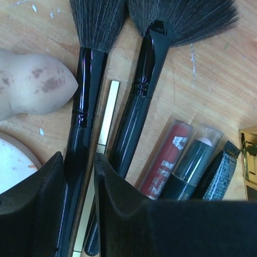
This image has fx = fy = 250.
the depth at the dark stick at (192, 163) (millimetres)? 158 millimetres
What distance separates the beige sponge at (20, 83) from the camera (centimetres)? 11.2 centimetres
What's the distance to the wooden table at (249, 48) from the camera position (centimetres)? 16.9 centimetres
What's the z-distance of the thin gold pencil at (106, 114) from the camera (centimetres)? 15.3 centimetres
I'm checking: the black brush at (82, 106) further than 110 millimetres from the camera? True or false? true
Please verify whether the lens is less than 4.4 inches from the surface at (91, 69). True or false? false
